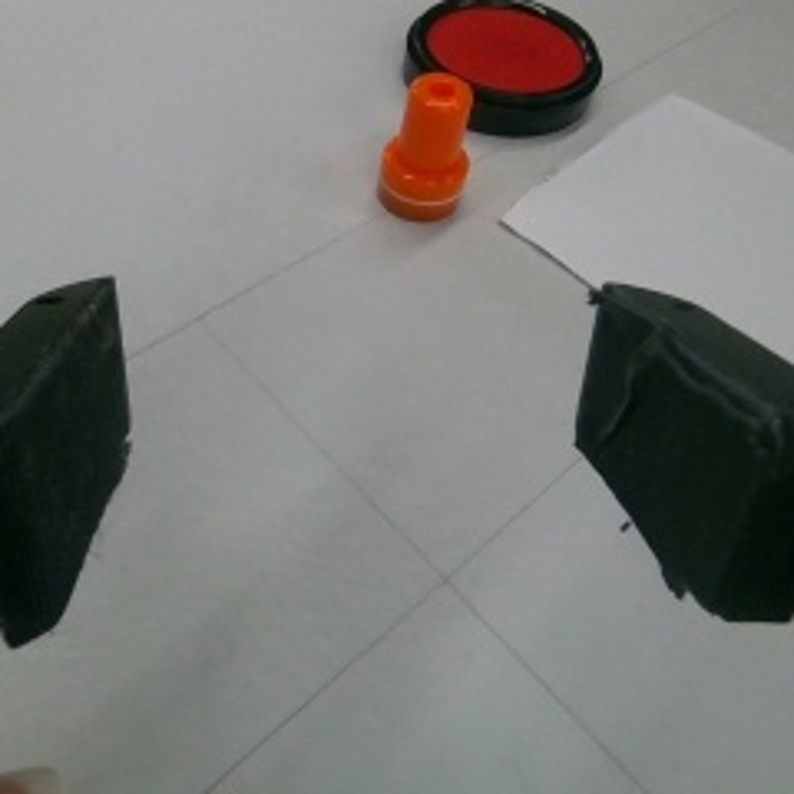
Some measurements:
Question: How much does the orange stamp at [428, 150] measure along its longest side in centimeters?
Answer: 4.0

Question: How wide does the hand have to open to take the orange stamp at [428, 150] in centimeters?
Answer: 2.2

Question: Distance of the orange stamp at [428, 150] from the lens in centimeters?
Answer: 20.1

